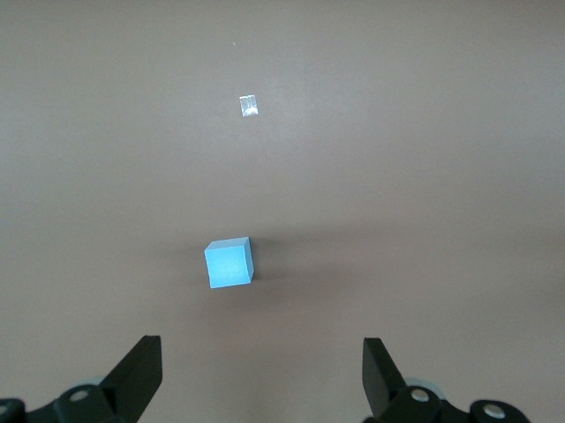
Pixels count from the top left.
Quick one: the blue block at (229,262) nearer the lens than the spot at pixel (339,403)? yes
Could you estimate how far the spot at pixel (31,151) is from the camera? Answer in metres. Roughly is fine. 0.53 metres
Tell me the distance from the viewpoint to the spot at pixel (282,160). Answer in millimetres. 541 millimetres
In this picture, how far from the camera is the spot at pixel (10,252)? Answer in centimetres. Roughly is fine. 56 centimetres
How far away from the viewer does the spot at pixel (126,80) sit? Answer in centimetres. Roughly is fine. 51 centimetres
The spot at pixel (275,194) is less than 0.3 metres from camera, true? no
